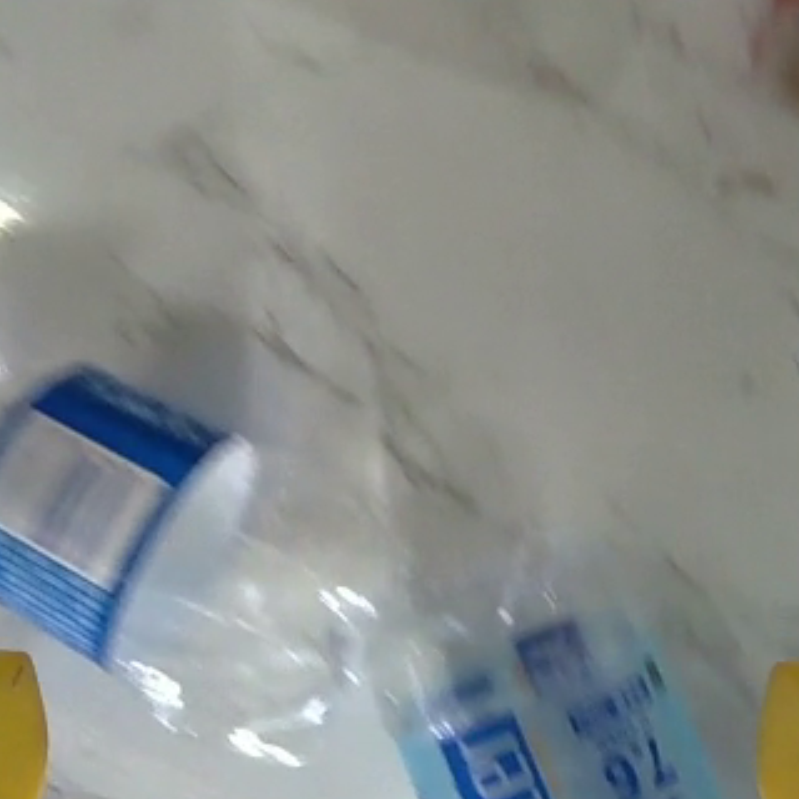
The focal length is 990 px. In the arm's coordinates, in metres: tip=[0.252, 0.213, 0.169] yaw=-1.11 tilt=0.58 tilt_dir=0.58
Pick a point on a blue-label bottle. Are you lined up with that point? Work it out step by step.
Blue-label bottle: at (598, 785)
Where the gripper would land: (452, 566)
Offset right in the image ≈ 0.029 m
Offset up in the image ≈ -0.034 m
Image right, in the arm's axes = (cos(yaw), sin(yaw)) = (cos(-1.11), sin(-1.11)) = (0.445, -0.896)
Image up, in the arm's axes = (-sin(yaw), cos(yaw)) = (0.896, 0.445)
Move = offset right × image right + offset up × image up = 0.029 × (0.445, -0.896) + (-0.034) × (0.896, 0.445) = (-0.018, -0.041) m
New position = tip + move = (0.252, 0.213) + (-0.018, -0.041) = (0.234, 0.172) m
Distance to move = √((-0.018)² + (-0.041)²) = 0.045 m
Lined up (within 0.02 m)? 0.045 ≥ 0.02, so no
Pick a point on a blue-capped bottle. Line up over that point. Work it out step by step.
Blue-capped bottle: at (76, 500)
Where the gripper would land: (452, 566)
Offset right in the image ≈ -0.073 m
Offset up in the image ≈ 0.017 m
Image right, in the arm's axes = (cos(yaw), sin(yaw)) = (cos(-1.11), sin(-1.11)) = (0.445, -0.896)
Image up, in the arm's axes = (-sin(yaw), cos(yaw)) = (0.896, 0.445)
Move = offset right × image right + offset up × image up = -0.073 × (0.445, -0.896) + 0.017 × (0.896, 0.445) = (-0.017, 0.073) m
New position = tip + move = (0.252, 0.213) + (-0.017, 0.073) = (0.235, 0.286) m
Distance to move = √((-0.017)² + 0.073²) = 0.075 m
Lined up before moving (within 0.02 m)? 0.075 ≥ 0.02, so no
